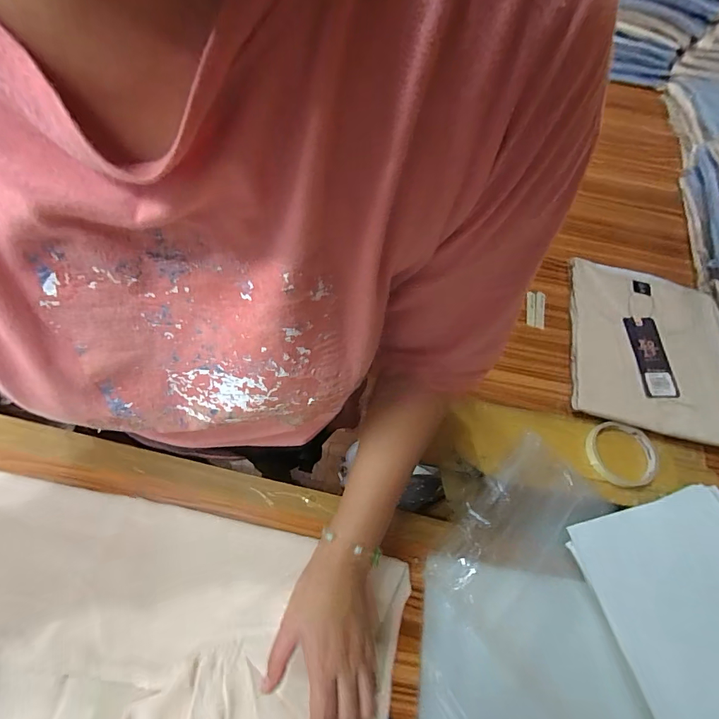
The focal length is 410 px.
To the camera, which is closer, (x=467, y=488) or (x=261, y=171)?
(x=261, y=171)

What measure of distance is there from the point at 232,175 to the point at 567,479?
0.505 m

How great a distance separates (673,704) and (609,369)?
361mm

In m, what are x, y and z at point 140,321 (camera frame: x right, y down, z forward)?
(-0.118, -0.019, 0.213)

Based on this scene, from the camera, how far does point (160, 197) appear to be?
6.17 inches

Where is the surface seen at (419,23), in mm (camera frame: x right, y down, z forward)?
(18, -109, 146)

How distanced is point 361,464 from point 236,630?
0.205 metres

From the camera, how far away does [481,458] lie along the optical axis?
0.506 metres

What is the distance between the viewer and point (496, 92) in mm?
158

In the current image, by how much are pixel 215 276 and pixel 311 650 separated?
0.282 metres

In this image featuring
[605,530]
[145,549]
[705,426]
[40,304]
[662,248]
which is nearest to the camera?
[40,304]

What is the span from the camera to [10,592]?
0.358 m

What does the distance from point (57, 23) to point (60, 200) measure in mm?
52

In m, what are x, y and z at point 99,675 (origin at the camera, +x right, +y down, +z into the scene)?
(-0.242, 0.293, 0.338)

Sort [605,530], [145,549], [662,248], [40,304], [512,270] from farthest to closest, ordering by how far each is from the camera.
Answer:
[662,248], [605,530], [145,549], [512,270], [40,304]

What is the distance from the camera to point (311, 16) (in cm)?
13.6

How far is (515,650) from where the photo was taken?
40.6cm

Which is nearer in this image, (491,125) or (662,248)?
(491,125)

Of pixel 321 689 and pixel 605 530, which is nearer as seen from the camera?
pixel 321 689

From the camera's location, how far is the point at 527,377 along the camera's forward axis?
0.578 metres

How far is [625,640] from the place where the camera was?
0.416m

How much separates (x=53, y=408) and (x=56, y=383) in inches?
1.05

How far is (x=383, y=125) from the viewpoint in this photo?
0.527ft
